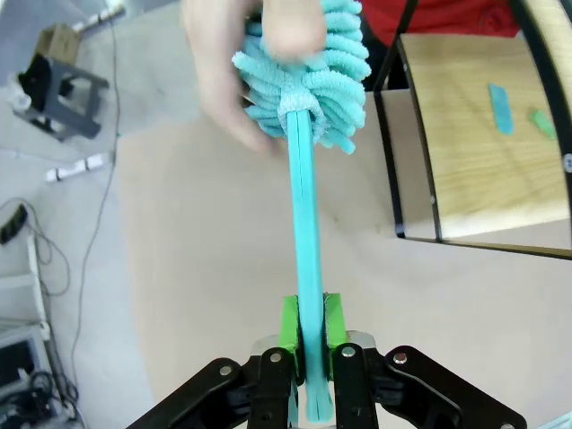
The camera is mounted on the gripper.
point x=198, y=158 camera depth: 45.0 cm
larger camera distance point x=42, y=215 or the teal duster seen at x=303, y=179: point x=42, y=215
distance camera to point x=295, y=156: 12.8 cm
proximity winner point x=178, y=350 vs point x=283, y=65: point x=283, y=65
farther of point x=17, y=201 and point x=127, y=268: point x=17, y=201
